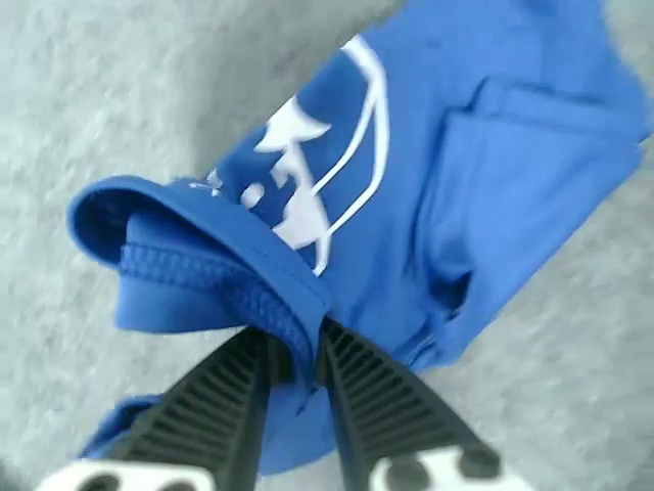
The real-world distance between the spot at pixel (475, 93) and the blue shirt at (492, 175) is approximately 3.8 centimetres.
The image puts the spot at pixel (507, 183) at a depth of 21.2 centimetres.
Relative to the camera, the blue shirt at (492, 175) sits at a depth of 21.2 centimetres.
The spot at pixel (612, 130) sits 20.8 centimetres from the camera.
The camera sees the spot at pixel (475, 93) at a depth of 21.3 centimetres.
